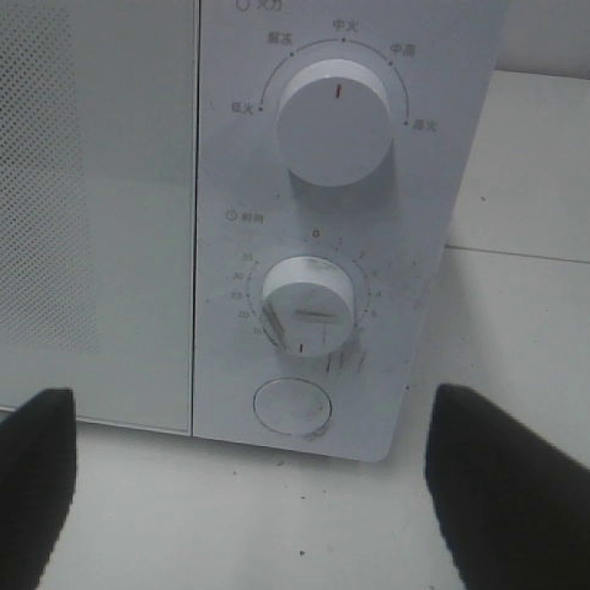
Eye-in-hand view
- Next target the round dial at x=333, y=128: what gripper-frame move gets the fingertips there? No need to be exact. Answer in a sentence.
- 0.03 metres right, 0.04 metres up and 0.10 metres forward to get there.
- Tell me which is closer to the gripper: the round button at x=293, y=406 or the microwave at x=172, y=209. Answer in a sentence.
- The microwave is the nearer one.
